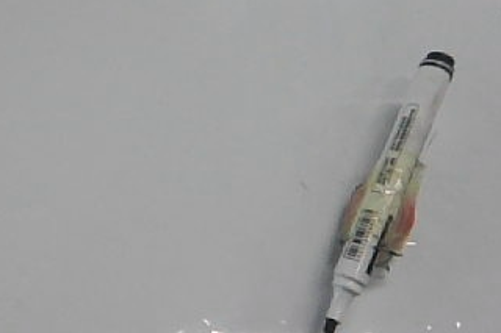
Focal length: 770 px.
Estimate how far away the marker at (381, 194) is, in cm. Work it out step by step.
Real size: about 2.7 cm
Edge pixels: (356, 186), (416, 206)
Size in pixels = sqrt((416 - 356)^2 + (206 - 186)^2) = 63 px
Depth = focal length * real size / size in pixels = 770 * 2.7 / 63 = 33.0 cm
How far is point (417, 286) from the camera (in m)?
0.346
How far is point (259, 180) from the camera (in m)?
0.354
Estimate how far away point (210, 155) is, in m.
0.356
